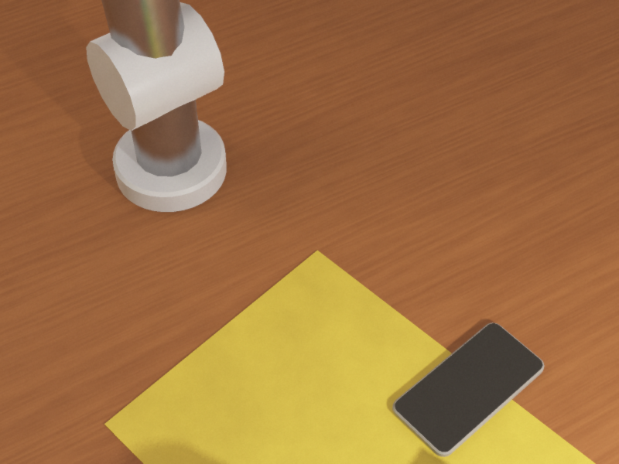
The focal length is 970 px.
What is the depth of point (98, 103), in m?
1.270
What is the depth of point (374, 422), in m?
0.981
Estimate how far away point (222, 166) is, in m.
1.161
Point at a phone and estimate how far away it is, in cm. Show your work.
Location: (467, 389)
Edges: (444, 360), (493, 415)
Span in the image = √((493 − 444)² + (415 − 360)²) = 74 px
Real span ≈ 7.6 cm
Depth = focal length × real span ÷ span in the image = 970 × 7.6 ÷ 74 = 99.6 cm
